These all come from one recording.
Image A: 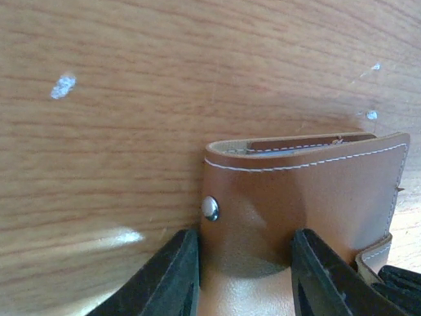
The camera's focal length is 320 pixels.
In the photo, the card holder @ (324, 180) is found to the right of the gripper.
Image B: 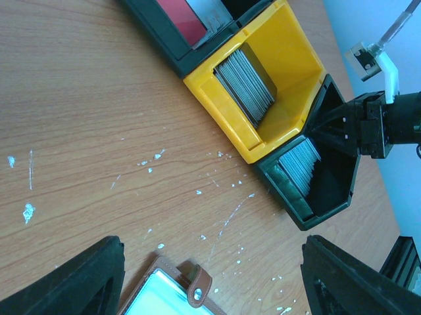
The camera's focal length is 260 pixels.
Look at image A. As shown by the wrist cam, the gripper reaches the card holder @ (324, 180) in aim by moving up.
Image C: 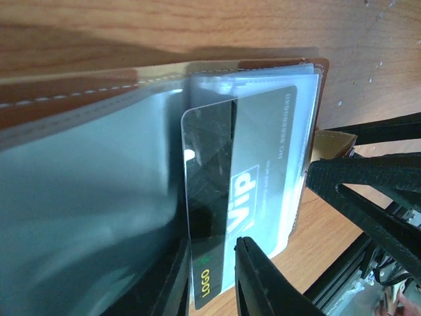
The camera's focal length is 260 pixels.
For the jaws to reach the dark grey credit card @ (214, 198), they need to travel 0.1 cm to the right, 2.0 cm up and 0.6 cm forward.
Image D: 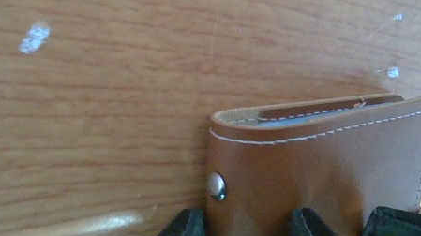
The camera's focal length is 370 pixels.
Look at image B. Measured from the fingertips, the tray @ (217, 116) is 20.3 cm away.
